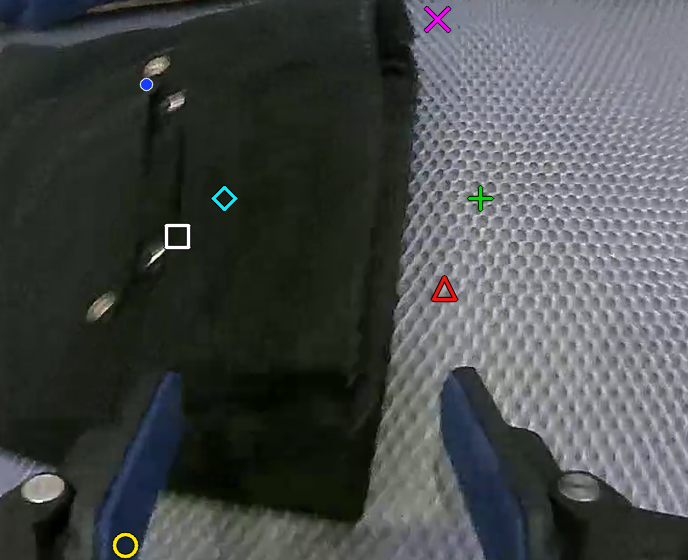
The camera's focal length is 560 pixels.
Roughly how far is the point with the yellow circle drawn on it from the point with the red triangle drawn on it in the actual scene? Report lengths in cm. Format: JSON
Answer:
{"estimate_cm": 14.4}
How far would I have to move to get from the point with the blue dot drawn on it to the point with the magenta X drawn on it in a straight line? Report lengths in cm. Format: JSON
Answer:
{"estimate_cm": 15.1}
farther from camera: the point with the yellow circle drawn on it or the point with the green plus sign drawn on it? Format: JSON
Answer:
{"estimate": "point with the green plus sign drawn on it"}
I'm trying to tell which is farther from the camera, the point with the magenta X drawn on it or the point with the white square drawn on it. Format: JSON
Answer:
{"estimate": "point with the magenta X drawn on it"}
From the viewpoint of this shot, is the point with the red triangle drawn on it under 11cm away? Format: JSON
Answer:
{"estimate": false}
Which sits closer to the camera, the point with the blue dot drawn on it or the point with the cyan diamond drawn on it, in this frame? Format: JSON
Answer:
{"estimate": "point with the cyan diamond drawn on it"}
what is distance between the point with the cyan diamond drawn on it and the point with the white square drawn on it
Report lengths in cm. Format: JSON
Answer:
{"estimate_cm": 2.2}
